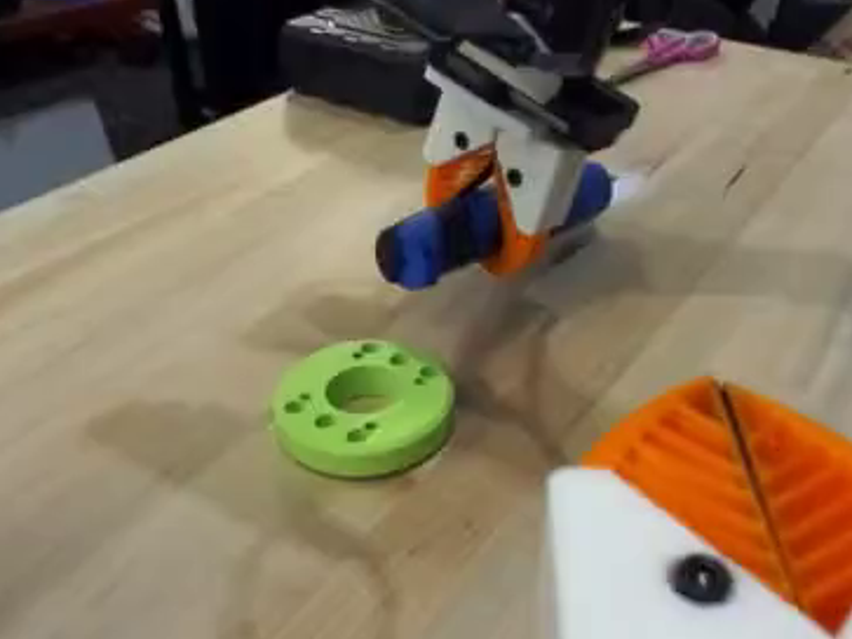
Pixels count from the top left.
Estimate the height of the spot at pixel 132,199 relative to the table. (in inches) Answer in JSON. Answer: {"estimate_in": 0.0}
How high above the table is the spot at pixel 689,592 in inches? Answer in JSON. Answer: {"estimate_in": 8.4}
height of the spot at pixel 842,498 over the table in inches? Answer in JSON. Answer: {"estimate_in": 8.2}
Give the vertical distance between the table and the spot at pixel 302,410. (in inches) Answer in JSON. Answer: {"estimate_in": 0.8}
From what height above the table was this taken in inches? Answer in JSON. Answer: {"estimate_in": 11.3}
